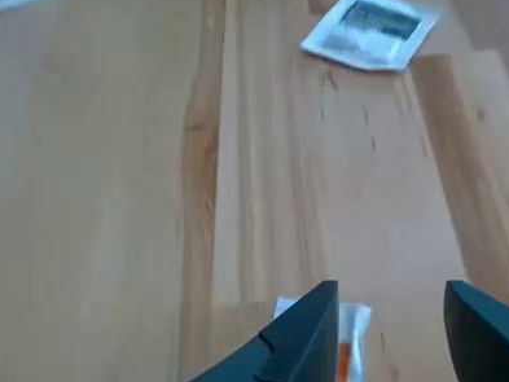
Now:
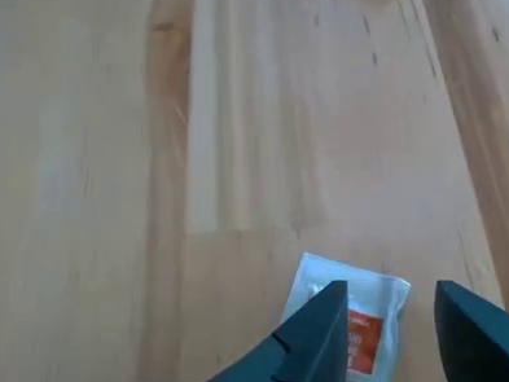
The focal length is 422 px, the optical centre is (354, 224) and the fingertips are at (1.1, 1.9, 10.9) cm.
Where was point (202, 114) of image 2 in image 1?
[227, 199]
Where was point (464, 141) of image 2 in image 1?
[452, 212]
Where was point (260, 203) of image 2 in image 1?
[275, 279]
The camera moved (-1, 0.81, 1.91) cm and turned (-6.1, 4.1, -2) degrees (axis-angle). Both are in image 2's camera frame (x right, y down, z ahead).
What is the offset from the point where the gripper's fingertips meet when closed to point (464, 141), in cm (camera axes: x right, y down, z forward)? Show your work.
Match in image 1: (452, 212)
Lens distortion: small
Corrected for the turn = (452, 212) rotated by (6.1, -4.1, 2) degrees = (422, 170)
Parallax in x = 422 - 464 = -42 px
Pixels from centre = 422 - 354 = 68 px
Depth = (focal length · move right - pixels from centre · move ahead) / parallax = (422 · (-1) - 68 · 1.91) / (-42) = (-422 - 129.88) / (-42) = -551.88 / (-42) = 13.1 cm
Right of the camera = (x - centre x) · depth / focal length = (464 - 354) · 13.1 / 422 = 3.4 cm
Down from the camera = (y - centre y) · depth / focal length = (141 - 224) · 13.1 / 422 = -2.6 cm
From the fingertips = (right, down, depth) - fingertips = (3.4, -2.6, 13.1) - (1.1, 1.9, 10.9) = (2.3, -4.5, 2.2) cm
Between the fingers? no
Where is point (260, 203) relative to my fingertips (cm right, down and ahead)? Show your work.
Match in image 1: (275, 279)
Lens distortion: small
Corrected for the turn = (275, 279) rotated by (6.1, -4.1, 2) degrees = (243, 231)
Parallax in y = 231 - 203 = 28 px
Pixels from centre = 231 - 224 = 7 px
Depth = (focal length · move down - pixels from centre · move ahead) / parallax = (422 · 0.81 - 7 · 1.91) / 28 = (341.82 - 13.37) / 28 = 328.45 / 28 = 11.7 cm
Right of the camera = (x - centre x) · depth / focal length = (260 - 354) · 11.7 / 422 = -2.6 cm
Down from the camera = (y - centre y) · depth / focal length = (203 - 224) · 11.7 / 422 = -0.6 cm
From the fingertips = (right, down, depth) - fingertips = (-2.6, -0.6, 11.7) - (1.1, 1.9, 10.9) = (-3.7, -2.5, 0.8) cm
Between the fingers? no
